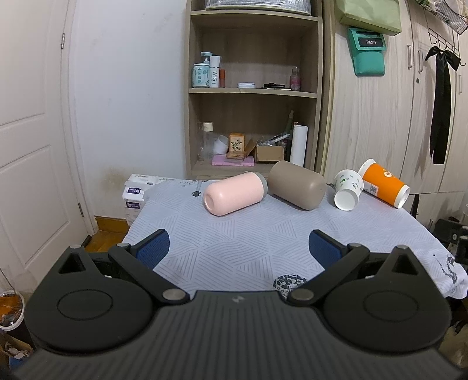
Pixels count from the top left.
the pink bottle near (231,194) maximum length:
124 millimetres.
width of the tan bottle near (298,185) in scene:
72 millimetres.
the tan bottle near (298,185) end-to-end length:
120 millimetres.
the pink bottle near (231,194) measured width:
58 millimetres.
the orange cup near (380,182)–the tan bottle near (298,185) distance:
235 millimetres.
